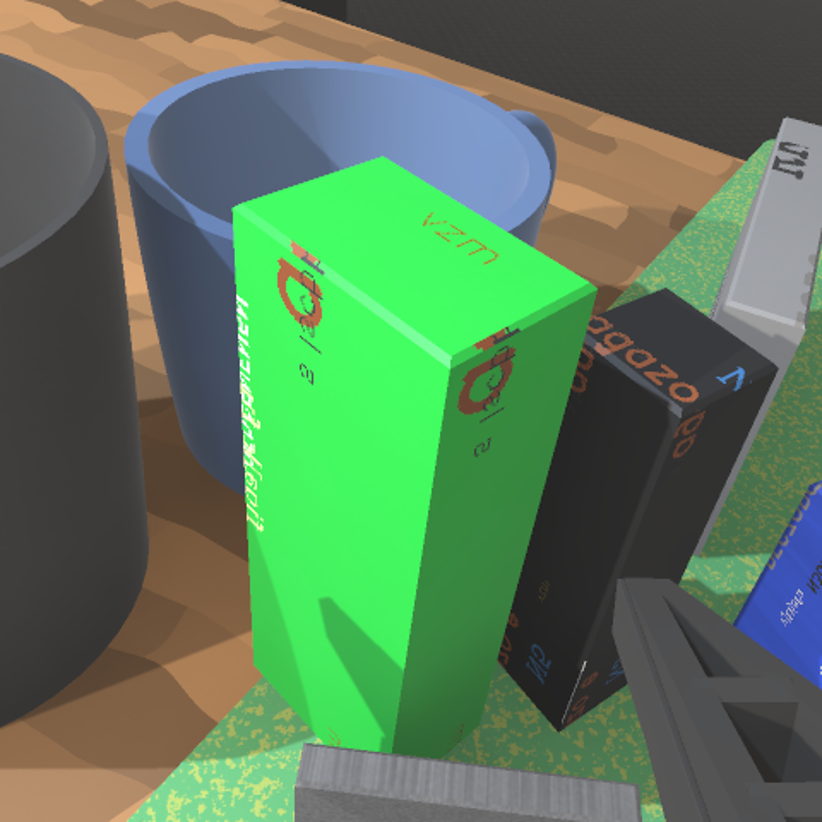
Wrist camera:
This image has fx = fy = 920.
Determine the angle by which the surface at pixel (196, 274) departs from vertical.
Around 2°

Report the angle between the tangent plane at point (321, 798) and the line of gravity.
Around 0°

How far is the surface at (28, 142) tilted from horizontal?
Around 89°

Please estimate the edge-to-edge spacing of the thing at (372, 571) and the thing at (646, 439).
Around 12 mm

